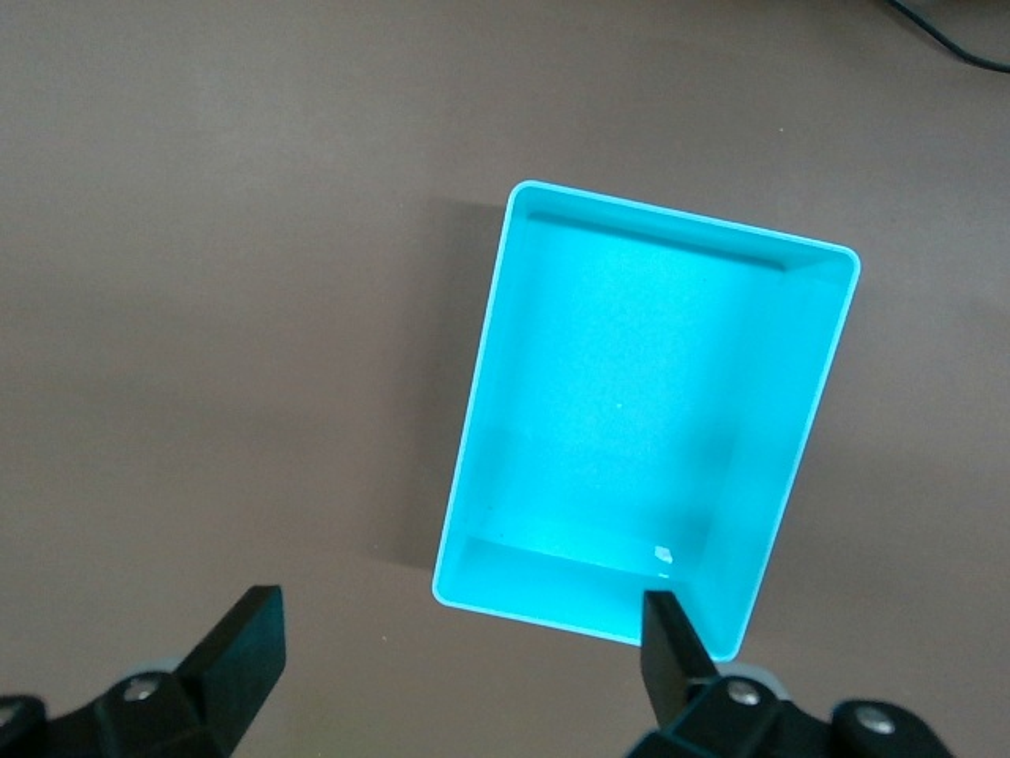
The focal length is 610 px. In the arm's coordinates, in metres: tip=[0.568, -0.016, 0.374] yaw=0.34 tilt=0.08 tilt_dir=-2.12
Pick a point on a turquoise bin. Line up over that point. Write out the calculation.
Turquoise bin: pixel (521, 397)
Where the gripper would land: (519, 377)
Offset right in the image: about 0.001 m
Offset up in the image: about -0.017 m
Image right, in the arm's axes = (cos(yaw), sin(yaw)) = (cos(0.34), sin(0.34)) = (0.943, 0.333)
Image up, in the arm's axes = (-sin(yaw), cos(yaw)) = (-0.333, 0.943)
Move = offset right * image right + offset up * image up = 0.001 * (0.943, 0.333) + (-0.017) * (-0.333, 0.943) = (0.007, -0.016) m
Target = tip + move = (0.568, -0.016) + (0.007, -0.016) = (0.575, -0.032) m
Length of the move = sqrt(0.007^2 + (-0.016)^2) = 0.017 m
Lined up before moving (within 0.02 m)? 0.017 < 0.02, so yes
